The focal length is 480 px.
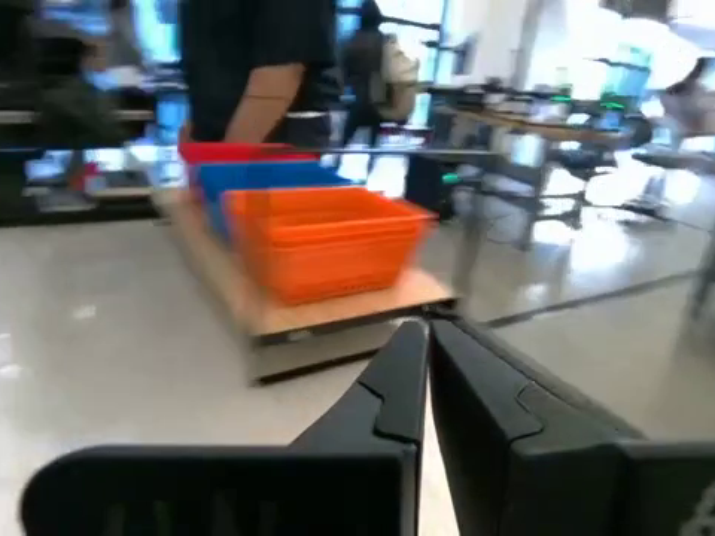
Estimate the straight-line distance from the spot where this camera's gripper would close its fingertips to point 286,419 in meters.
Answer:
0.257

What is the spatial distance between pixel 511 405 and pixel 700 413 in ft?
7.056

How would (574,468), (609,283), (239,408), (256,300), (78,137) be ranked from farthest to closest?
(609,283), (78,137), (256,300), (239,408), (574,468)

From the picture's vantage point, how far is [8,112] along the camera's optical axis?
0.477 m

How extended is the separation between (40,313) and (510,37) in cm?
375.0

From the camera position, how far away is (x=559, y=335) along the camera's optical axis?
2153 millimetres

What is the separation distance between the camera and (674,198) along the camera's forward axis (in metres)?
3.518

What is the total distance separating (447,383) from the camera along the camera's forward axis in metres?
0.081

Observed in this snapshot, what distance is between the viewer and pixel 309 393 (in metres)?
0.370

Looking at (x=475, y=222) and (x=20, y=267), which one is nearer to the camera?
(x=20, y=267)

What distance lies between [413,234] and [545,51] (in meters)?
3.646

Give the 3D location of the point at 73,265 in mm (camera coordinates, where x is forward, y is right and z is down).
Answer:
(528, -298, -2)

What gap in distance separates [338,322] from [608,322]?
7.623ft

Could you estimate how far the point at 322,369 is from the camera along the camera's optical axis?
1.312 feet

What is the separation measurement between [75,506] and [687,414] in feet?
7.045

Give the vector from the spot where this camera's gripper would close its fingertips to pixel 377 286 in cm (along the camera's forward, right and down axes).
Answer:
(33.1, 0.1, -0.2)

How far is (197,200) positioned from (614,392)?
1759 mm

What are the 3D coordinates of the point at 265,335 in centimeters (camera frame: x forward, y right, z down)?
(35.9, -6.6, 4.9)

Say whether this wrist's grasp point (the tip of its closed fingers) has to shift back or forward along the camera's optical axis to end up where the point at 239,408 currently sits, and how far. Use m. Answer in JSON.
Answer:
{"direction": "forward", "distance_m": 0.239}

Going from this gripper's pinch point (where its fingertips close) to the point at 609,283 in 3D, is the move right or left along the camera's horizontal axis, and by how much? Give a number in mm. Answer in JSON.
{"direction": "right", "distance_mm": 1519}

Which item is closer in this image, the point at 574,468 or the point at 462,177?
the point at 574,468

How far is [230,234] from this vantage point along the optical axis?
483 millimetres

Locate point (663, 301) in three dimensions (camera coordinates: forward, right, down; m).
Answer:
(2.620, 1.733, 0.189)

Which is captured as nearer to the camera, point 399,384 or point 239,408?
point 399,384

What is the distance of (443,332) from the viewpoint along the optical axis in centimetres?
9.5

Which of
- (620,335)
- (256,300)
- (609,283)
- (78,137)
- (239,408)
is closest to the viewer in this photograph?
(239,408)

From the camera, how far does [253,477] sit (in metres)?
0.035
